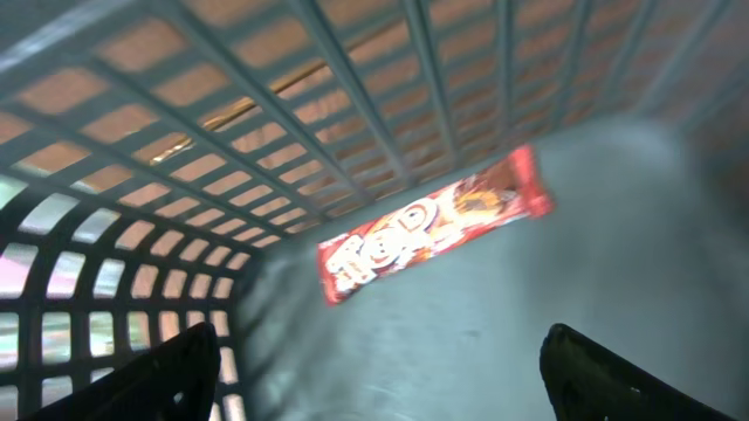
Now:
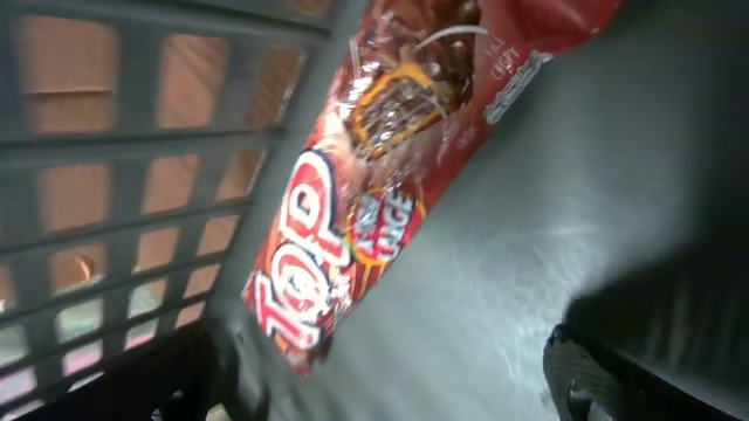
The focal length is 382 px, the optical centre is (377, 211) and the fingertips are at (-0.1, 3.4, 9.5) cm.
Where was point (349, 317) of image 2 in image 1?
[385, 279]
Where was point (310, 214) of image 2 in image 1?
[415, 221]
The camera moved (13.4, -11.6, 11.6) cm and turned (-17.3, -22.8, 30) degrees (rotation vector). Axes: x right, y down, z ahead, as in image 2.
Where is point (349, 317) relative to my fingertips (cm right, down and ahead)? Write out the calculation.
Match in image 1: (385, 279)
Lens distortion: small
With the camera's turn undone = (385, 279) rotated by (17.3, 22.8, -30) degrees = (546, 110)
Disparity in y = 110 − 317 = -207 px
Pixels from centre = 110 − 211 = -101 px
Depth = (focal length × move down − pixels from centre × move ahead) / disparity = (382 × (-11.6) − (-101) × 11.6) / (-207) = (-4431.2 − (-1171.6)) / (-207) = -3259.6 / (-207) = 15.7 cm
Right of the camera = (x − centre x) × depth / focal length = (349 − 377) × 15.7 / 382 = -1.2 cm
Down from the camera = (y − centre y) × depth / focal length = (317 − 211) × 15.7 / 382 = 4.4 cm
From the fingertips = (right, down, depth) − fingertips = (-1.2, 4.4, 15.7) − (-0.1, 3.4, 9.5) = (-1.1, 1.0, 6.2) cm
Between the fingers? no
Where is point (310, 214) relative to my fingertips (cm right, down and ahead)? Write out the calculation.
Match in image 1: (415, 221)
Lens distortion: small
With the camera's turn undone = (415, 221) rotated by (17.3, 22.8, -30) degrees = (550, 31)
Disparity in x = 550 − 310 = 240 px
Pixels from centre = 550 − 377 = 173 px
Depth = (focal length × move right − pixels from centre × move ahead) / disparity = (382 × 13.4 − 173 × 11.6) / 240 = (5118.8 − 2006.8) / 240 = 3112 / 240 = 13.0 cm
Right of the camera = (x − centre x) × depth / focal length = (310 − 377) × 13.0 / 382 = -2.3 cm
Down from the camera = (y − centre y) × depth / focal length = (214 − 211) × 13.0 / 382 = 0.1 cm
From the fingertips = (right, down, depth) − fingertips = (-2.3, 0.1, 13.0) − (-0.1, 3.4, 9.5) = (-2.2, -3.3, 3.5) cm
Between the fingers? no
